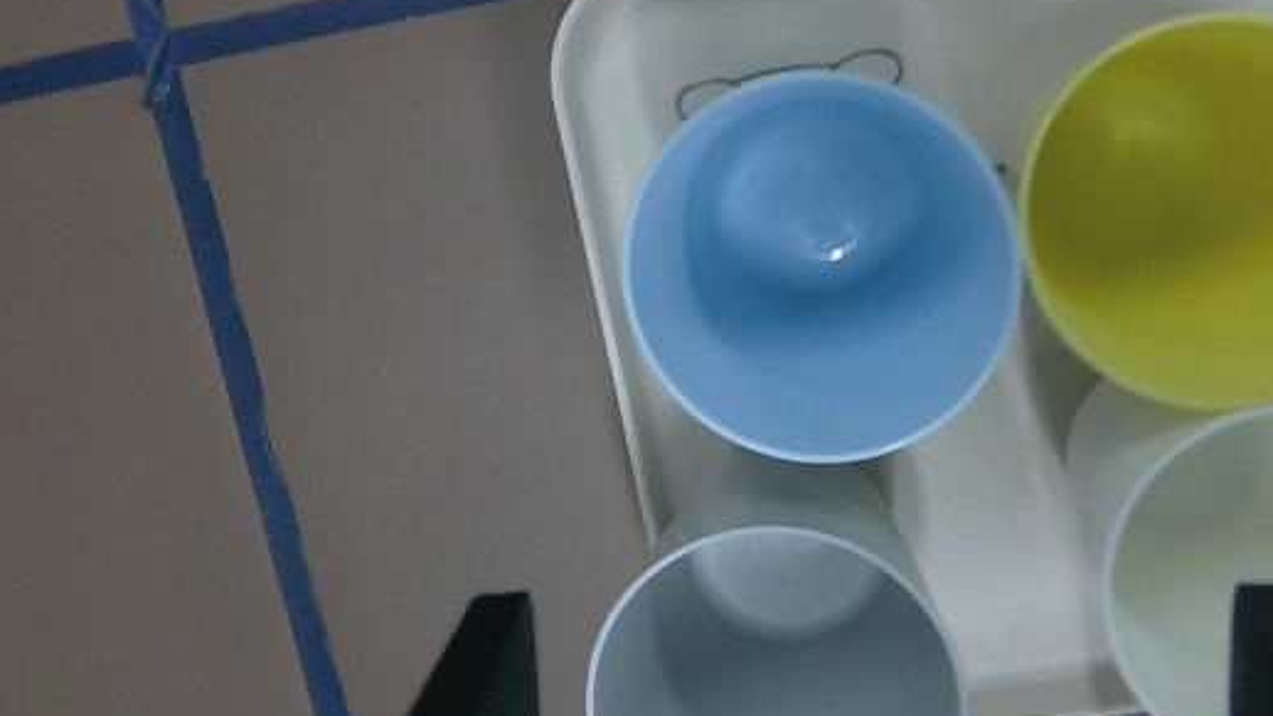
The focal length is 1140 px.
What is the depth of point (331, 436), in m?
0.292
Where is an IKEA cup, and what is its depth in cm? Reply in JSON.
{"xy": [821, 259], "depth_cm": 28.2}
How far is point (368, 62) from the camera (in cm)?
28.2
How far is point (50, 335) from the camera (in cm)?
28.8
